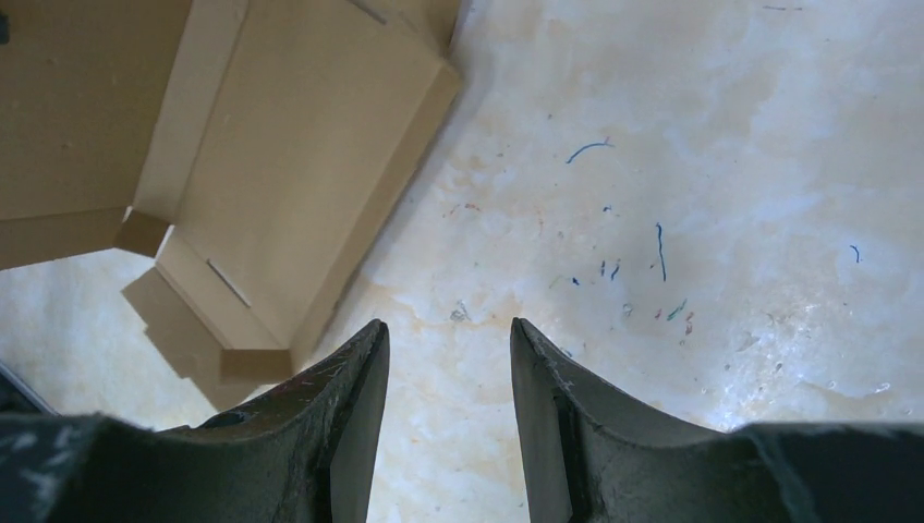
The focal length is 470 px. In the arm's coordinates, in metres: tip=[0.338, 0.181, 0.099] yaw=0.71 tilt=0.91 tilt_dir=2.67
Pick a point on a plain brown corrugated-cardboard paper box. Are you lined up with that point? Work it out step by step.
Plain brown corrugated-cardboard paper box: pixel (313, 87)
Spot straight below the gripper: (530, 300)
Gap right in the image ≈ -0.129 m
Gap up in the image ≈ 0.116 m
Image right, in the arm's axes = (cos(yaw), sin(yaw)) = (cos(0.71), sin(0.71)) = (0.758, 0.652)
Image up, in the arm's axes = (-sin(yaw), cos(yaw)) = (-0.652, 0.758)
Move = gap right × image right + gap up × image up = -0.129 × (0.758, 0.652) + 0.116 × (-0.652, 0.758) = (-0.173, 0.004) m
Target = tip + move = (0.338, 0.181) + (-0.173, 0.004) = (0.165, 0.185) m
Distance to move = √((-0.173)² + 0.004²) = 0.173 m
Lined up (within 0.02 m)? 0.173 ≥ 0.02, so no
